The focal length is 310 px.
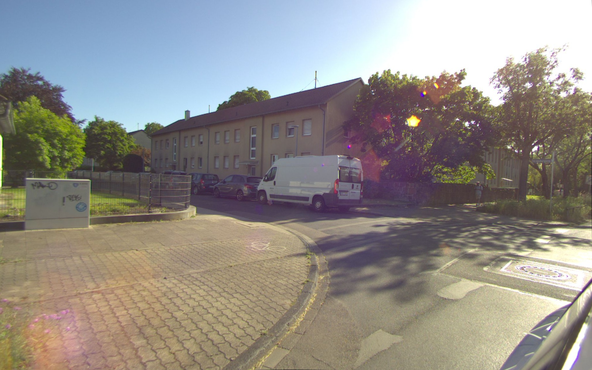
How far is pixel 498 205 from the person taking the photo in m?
17.3

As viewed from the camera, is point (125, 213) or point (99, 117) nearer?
point (125, 213)

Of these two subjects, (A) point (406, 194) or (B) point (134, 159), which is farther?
(B) point (134, 159)

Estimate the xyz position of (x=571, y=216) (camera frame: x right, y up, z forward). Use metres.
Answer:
(13.56, -1.65, 14.83)

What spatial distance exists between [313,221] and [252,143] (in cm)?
2211

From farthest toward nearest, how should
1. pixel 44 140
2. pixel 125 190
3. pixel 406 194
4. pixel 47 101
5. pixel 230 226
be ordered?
pixel 47 101, pixel 44 140, pixel 406 194, pixel 125 190, pixel 230 226

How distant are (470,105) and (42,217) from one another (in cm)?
2500

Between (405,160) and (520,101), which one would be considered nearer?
(520,101)

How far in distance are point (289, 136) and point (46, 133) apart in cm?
1776

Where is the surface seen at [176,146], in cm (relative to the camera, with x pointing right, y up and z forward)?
(-1619, 471, 4278)

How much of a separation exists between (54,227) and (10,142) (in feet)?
59.9

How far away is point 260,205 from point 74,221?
30.1 feet

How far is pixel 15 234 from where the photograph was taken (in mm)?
5966

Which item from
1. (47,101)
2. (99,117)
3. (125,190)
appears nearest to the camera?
(125,190)

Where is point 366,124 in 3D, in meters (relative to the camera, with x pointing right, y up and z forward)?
(6.88, 5.09, 28.46)

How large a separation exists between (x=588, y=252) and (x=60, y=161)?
27762mm

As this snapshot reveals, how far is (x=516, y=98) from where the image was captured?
15.5 meters

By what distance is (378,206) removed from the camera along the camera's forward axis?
636 inches

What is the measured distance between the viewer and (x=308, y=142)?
25.7 metres

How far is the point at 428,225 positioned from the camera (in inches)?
388

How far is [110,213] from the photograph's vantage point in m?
9.01

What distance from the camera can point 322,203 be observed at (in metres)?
13.4

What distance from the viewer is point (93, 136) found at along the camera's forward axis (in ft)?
166
